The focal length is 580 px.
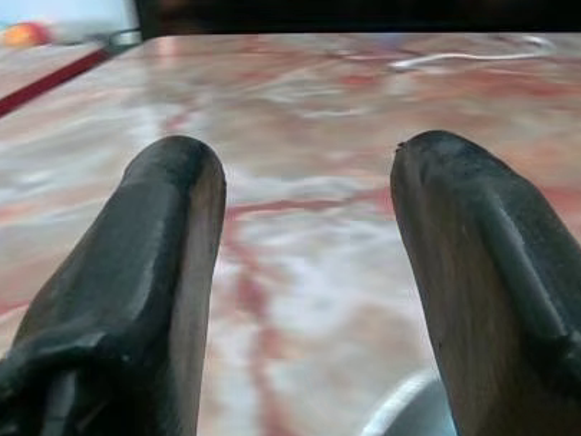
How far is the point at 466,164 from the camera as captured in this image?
3.10 inches

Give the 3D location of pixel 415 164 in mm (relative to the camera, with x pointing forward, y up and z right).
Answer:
(91, 9, 20)

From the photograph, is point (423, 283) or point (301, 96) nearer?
point (423, 283)

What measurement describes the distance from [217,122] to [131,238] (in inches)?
18.79

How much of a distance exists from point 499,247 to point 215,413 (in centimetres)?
18.9

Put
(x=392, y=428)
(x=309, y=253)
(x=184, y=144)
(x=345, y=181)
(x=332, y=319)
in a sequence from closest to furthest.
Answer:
1. (x=184, y=144)
2. (x=392, y=428)
3. (x=332, y=319)
4. (x=309, y=253)
5. (x=345, y=181)

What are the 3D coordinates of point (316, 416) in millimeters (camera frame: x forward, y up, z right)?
(225, -78, 10)

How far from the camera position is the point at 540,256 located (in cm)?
6.2

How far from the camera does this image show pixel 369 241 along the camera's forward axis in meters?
0.335

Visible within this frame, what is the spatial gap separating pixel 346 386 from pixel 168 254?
7.45 inches

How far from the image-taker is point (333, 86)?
2.016ft

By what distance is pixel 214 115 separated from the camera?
0.552 m

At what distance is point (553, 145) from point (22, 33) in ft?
3.056

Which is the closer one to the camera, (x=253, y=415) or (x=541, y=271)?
(x=541, y=271)

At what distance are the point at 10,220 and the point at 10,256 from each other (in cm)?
4.9

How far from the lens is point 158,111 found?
569 mm

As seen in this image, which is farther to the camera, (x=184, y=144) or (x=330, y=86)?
(x=330, y=86)

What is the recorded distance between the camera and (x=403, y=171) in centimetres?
9.8

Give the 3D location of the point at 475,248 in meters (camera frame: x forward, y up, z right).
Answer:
(0.067, -0.004, 0.022)

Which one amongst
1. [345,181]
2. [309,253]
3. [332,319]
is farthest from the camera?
[345,181]

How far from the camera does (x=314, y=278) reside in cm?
30.5

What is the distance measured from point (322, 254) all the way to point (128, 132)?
0.888ft

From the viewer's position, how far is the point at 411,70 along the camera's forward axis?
26.04 inches
